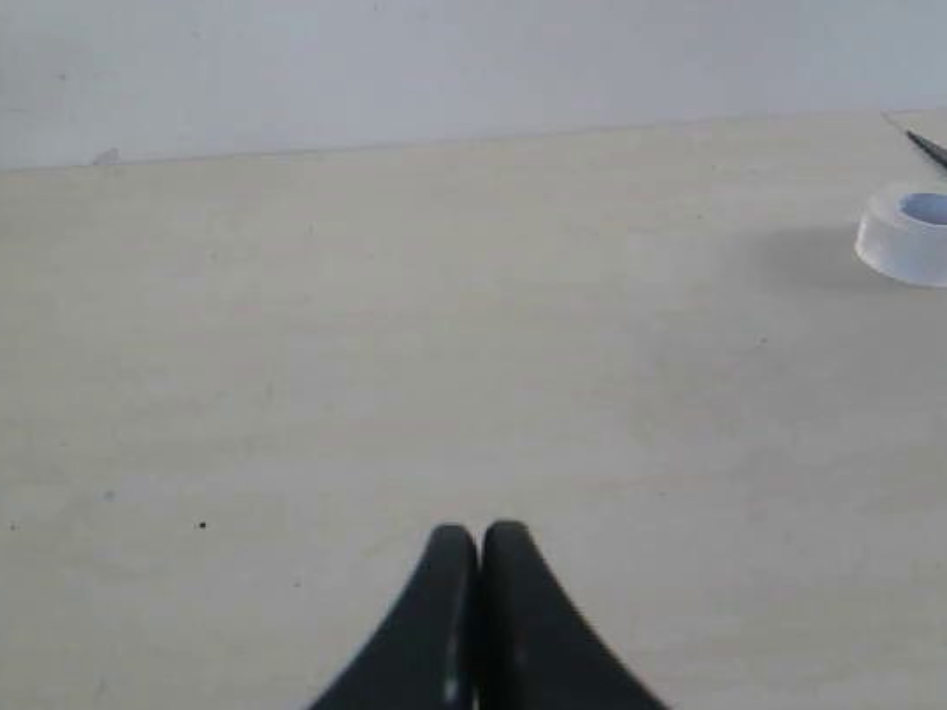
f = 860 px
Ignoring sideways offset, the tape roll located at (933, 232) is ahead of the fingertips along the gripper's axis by 0.36 meters.
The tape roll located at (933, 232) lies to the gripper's right.
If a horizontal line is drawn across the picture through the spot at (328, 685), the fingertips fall above it.
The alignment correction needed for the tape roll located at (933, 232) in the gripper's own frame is 0.25 meters to the right and 0.03 meters down.
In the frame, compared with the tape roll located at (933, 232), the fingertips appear lower.
